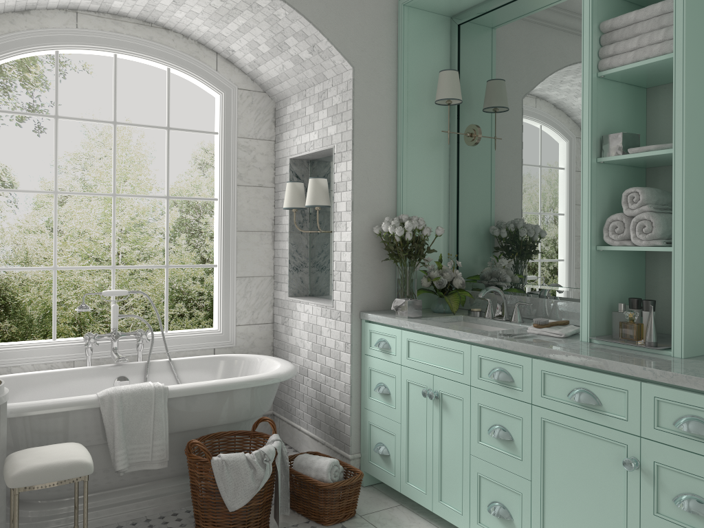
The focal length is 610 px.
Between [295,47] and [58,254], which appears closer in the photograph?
[295,47]

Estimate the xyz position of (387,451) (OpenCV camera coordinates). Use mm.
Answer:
(218, 1312, 3751)

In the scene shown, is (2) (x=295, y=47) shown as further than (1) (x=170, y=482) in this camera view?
Yes

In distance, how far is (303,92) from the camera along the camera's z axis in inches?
181

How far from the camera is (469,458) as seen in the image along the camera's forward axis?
3.13 meters

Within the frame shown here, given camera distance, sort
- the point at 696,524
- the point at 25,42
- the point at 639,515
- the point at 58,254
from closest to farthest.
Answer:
the point at 696,524, the point at 639,515, the point at 25,42, the point at 58,254

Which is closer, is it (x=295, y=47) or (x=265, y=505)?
(x=265, y=505)

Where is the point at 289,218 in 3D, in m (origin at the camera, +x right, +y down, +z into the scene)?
(-0.49, -0.15, 4.77)

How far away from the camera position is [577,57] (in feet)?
11.3

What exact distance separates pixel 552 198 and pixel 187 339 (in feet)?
9.30

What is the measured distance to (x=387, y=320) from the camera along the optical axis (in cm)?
375

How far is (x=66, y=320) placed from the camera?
29.0 feet

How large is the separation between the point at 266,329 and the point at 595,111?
10.2 ft

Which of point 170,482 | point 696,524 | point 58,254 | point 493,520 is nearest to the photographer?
point 696,524

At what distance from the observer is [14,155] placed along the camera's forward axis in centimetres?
850

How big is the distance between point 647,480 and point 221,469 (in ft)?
6.46

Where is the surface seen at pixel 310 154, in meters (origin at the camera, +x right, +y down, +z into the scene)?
(-0.31, -0.63, 4.53)

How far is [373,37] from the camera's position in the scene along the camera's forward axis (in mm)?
4078

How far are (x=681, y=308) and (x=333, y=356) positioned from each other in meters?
2.31

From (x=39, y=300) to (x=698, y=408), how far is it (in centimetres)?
864

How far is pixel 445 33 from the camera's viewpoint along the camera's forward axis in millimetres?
4330

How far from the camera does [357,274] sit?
4013 mm

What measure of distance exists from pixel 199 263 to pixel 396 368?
22.3 feet
